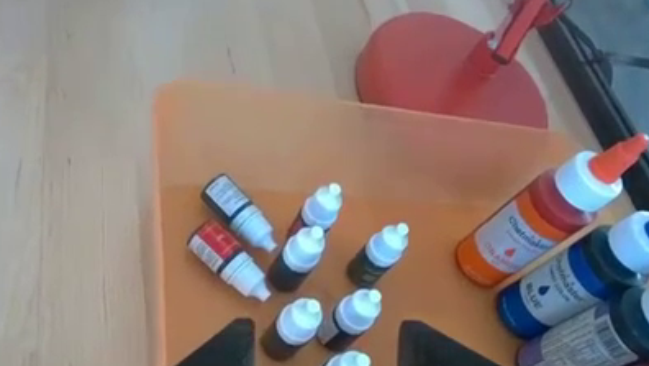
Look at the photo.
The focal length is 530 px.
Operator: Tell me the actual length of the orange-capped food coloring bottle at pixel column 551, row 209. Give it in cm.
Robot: 11.7 cm
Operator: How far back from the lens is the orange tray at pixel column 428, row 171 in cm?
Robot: 32.5 cm
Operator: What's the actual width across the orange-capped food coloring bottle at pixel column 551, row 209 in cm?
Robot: 3.5 cm
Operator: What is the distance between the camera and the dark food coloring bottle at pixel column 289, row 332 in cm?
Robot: 23.7 cm
